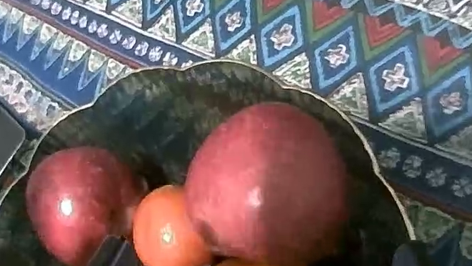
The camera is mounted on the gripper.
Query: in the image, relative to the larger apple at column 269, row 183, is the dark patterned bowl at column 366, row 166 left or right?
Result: Right
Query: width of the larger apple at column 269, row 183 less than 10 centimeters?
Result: Yes
